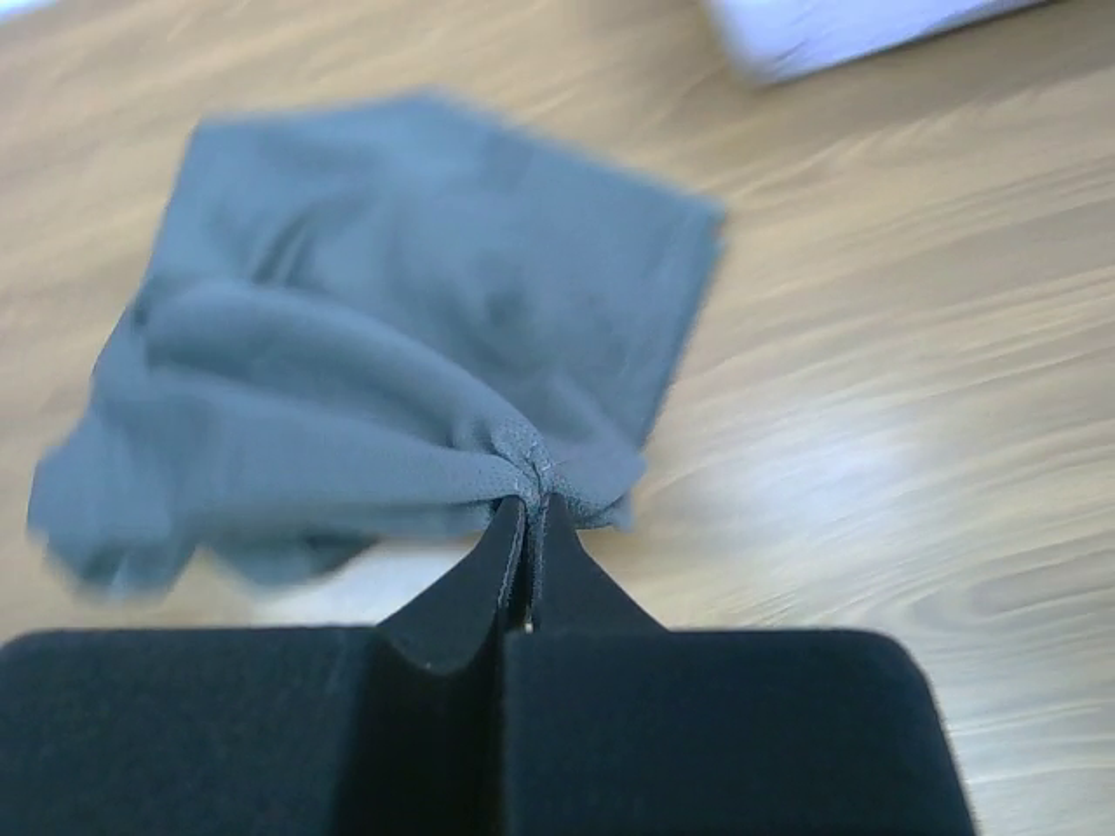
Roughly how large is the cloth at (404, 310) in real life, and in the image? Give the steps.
Real span ≈ 25.8 cm
Opposite edges: (298, 580), (483, 114)
Span in pixels = √((483 − 298)² + (580 − 114)²) = 501 px
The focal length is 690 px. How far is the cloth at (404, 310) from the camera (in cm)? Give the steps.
Distance from the camera = focal length × real span ÷ span in pixels = 690 × 25.8 ÷ 501 = 35.5 cm
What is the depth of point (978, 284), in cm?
30.9
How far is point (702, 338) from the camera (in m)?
0.327
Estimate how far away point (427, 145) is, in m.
0.357
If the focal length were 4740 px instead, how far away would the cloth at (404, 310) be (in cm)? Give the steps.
Distance from the camera = focal length × real span ÷ span in pixels = 4740 × 25.8 ÷ 501 = 244.1 cm
